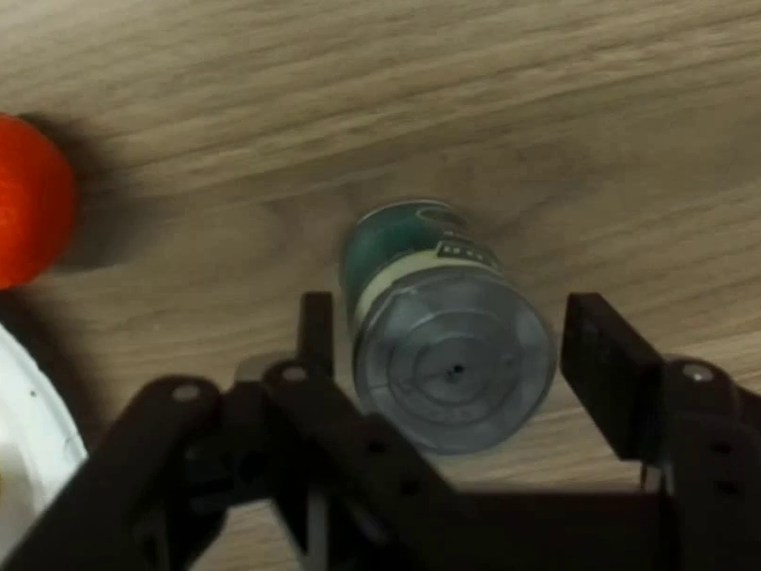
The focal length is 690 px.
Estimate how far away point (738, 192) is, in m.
0.21
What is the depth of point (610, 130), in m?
0.20
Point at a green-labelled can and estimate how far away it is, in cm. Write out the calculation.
Position in the image: (456, 353)
Edge pixels: (355, 385), (504, 277)
Apparent size = √((504 − 355)² + (385 − 277)²) = 184 px
Actual size ≈ 4.0 cm
Distance = focal length × actual size / apparent size = 690 × 4.0 / 184 = 15.0 cm
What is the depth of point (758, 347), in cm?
22.5
